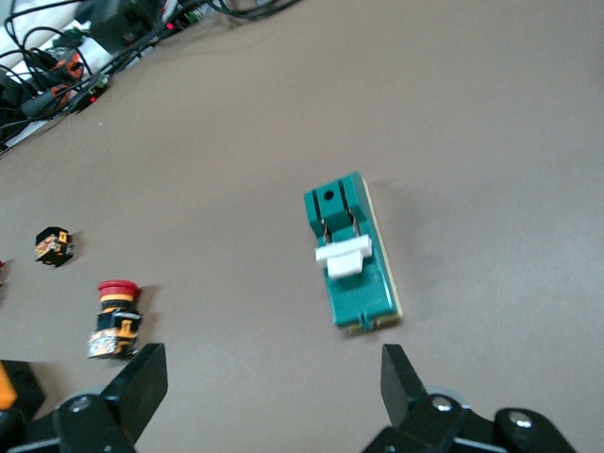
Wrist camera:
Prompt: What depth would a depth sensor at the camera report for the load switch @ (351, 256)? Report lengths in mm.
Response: Roughly 243 mm.

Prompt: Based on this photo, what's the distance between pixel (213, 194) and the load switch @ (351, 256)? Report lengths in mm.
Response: Roughly 212 mm in a straight line.

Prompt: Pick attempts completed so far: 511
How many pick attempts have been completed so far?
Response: 511 pick attempts have been completed so far.

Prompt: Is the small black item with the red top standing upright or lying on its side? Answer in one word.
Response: Upright.

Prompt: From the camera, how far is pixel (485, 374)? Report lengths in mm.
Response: Maybe 223 mm.

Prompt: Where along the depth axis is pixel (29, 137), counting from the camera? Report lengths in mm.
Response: 708 mm, roughly.

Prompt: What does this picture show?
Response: Two black gripper fingers reach over a plain greyish-tan surface holding a teal device with a white part, a few small dark components and a tangle of black cables in the corner.

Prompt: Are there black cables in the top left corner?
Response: Yes, a tangle of black cables is in the top left corner.

